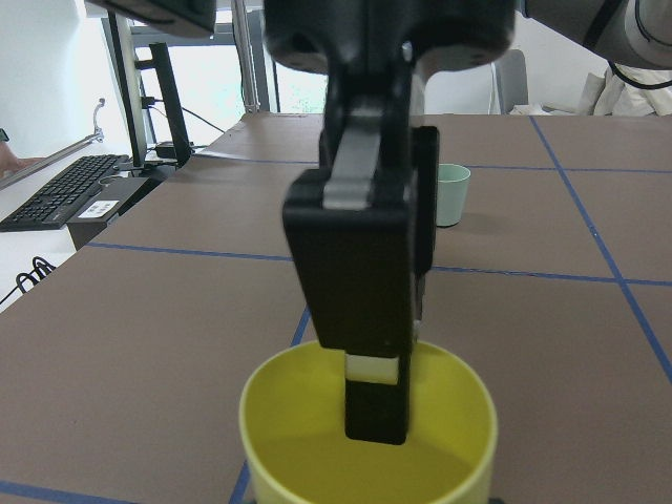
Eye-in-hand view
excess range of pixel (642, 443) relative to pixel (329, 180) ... 29.2 centimetres
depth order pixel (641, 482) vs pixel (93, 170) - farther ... pixel (93, 170)
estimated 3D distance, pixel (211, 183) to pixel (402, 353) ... 88.0 centimetres
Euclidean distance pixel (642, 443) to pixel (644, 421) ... 2.8 centimetres
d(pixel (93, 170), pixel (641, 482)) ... 132.3 centimetres
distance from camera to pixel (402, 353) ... 16.4 centimetres
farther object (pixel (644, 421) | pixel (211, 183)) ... pixel (211, 183)
